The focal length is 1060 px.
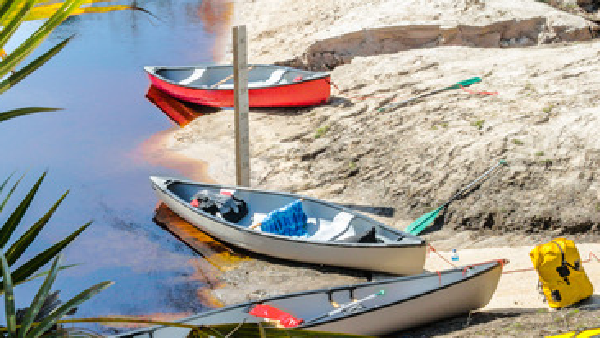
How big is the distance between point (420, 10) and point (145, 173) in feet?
20.9

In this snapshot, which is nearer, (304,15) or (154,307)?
(154,307)

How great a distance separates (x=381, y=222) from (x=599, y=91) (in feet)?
13.5

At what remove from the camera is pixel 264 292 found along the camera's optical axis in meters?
14.0

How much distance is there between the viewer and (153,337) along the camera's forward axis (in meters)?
11.9

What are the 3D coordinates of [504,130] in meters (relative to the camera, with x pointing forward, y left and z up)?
(15.61, -2.96, 0.56)

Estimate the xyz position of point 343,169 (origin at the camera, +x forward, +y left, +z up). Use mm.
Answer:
(16713, -677, -13)

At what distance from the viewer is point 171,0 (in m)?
28.7

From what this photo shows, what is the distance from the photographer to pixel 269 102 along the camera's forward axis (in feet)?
62.6

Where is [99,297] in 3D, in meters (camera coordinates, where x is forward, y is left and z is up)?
(14.91, 2.86, -1.83)

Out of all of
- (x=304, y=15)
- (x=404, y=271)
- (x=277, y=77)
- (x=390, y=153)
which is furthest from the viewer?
(x=304, y=15)

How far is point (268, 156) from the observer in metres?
17.7

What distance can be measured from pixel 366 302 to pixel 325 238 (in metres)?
2.45

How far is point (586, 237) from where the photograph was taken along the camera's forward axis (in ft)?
44.1

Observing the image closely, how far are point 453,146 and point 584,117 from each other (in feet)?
6.26

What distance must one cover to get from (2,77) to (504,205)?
12.1 metres

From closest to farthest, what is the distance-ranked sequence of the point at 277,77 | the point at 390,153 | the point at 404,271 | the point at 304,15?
the point at 404,271 → the point at 390,153 → the point at 277,77 → the point at 304,15

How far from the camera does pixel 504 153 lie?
49.8ft

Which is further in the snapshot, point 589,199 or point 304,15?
point 304,15

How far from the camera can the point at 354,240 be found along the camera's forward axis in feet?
46.0

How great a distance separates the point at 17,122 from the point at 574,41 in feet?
36.6

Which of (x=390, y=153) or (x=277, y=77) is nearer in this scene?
(x=390, y=153)

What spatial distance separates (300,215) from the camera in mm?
14845
